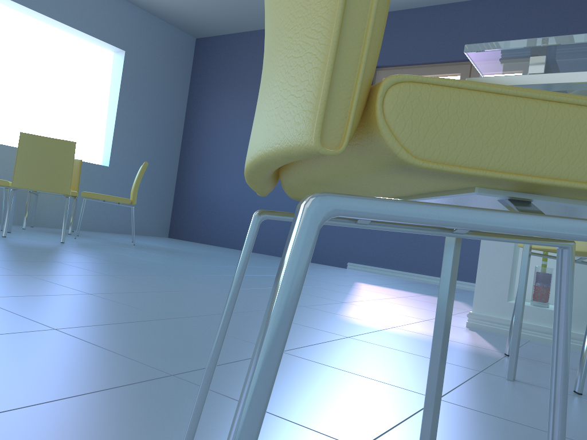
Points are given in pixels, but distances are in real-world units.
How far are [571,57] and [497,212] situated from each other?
59cm

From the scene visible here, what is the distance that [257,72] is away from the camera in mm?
5715

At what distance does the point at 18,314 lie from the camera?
1.25 metres

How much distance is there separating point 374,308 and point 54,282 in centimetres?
130

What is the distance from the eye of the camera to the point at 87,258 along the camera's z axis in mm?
2748

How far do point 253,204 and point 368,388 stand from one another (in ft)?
15.1

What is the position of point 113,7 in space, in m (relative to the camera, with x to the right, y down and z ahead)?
(-1.89, -2.23, 5.33)

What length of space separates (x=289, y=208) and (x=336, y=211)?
509 centimetres

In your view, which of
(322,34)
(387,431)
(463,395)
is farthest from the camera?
(463,395)

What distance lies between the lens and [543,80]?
2.26 feet

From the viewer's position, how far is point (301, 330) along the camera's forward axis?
1539 mm

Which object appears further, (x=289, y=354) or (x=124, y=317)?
(x=124, y=317)

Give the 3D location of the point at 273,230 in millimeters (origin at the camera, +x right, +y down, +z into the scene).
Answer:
(-210, 106, 5393)

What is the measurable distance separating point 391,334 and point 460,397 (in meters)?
0.61

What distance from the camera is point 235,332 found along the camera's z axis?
139 cm

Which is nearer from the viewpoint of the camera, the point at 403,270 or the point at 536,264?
the point at 536,264

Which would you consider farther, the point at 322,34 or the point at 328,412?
the point at 328,412

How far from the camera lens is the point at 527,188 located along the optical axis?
0.79 feet

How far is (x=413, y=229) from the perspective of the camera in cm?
57

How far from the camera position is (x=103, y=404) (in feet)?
2.50

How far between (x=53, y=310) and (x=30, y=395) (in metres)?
0.64

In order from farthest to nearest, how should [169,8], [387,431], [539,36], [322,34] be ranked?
1. [169,8]
2. [539,36]
3. [387,431]
4. [322,34]

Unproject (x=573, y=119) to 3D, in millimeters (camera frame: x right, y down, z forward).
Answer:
(122, -44, 222)
